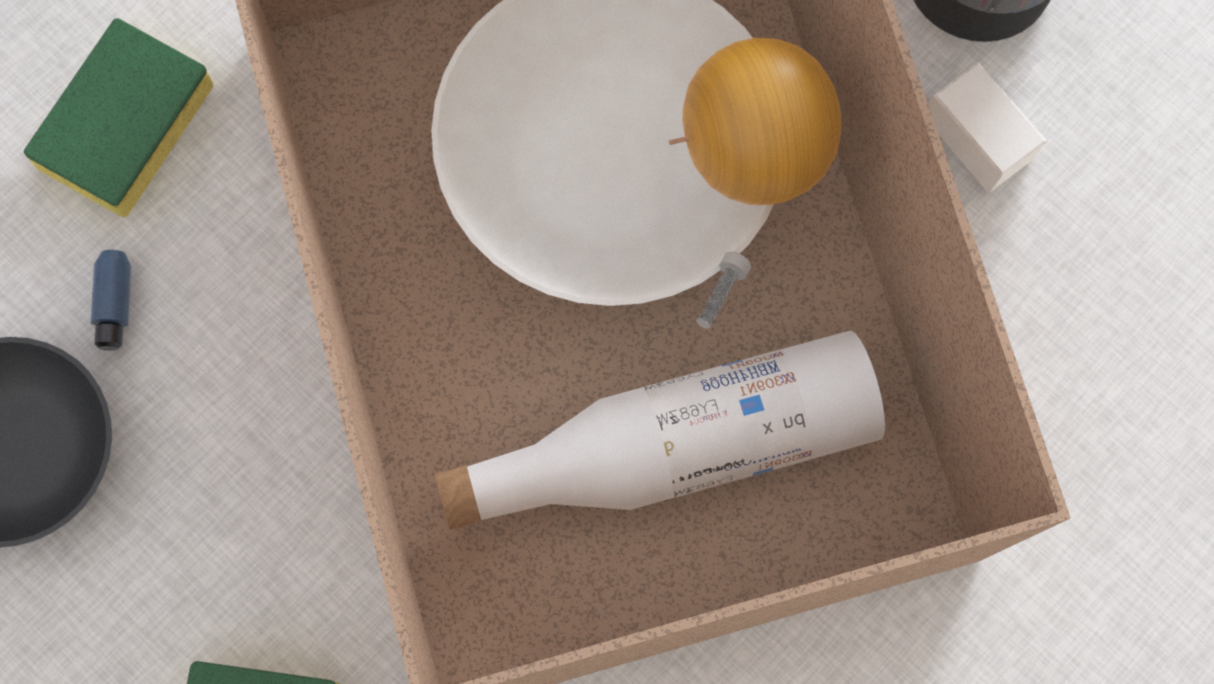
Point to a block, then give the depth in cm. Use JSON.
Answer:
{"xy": [984, 128], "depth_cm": 97.1}

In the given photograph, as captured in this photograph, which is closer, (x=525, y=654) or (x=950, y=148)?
(x=525, y=654)

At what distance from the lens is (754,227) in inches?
36.36

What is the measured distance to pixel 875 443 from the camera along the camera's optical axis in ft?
3.14

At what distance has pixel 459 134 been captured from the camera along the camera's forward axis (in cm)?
95.4

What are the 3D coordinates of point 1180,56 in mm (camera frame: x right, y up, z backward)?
(332, 165, -1021)

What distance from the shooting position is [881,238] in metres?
0.95

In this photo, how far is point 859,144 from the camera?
37.28 inches

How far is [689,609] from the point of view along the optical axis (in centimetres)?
93.4

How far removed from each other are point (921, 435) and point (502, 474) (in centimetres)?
23.3

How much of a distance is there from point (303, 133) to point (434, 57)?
86 mm

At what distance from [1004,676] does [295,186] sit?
1.473ft

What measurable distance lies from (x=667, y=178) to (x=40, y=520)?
0.38 metres

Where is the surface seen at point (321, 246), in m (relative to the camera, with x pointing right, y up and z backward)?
(-0.150, 0.050, -0.926)

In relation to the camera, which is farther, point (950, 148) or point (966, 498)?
point (950, 148)

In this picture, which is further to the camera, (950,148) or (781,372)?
(950,148)

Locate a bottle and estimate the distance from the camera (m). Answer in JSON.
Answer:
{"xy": [684, 435], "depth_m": 0.895}

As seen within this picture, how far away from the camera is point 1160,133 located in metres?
1.01

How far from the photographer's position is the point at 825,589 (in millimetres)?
778
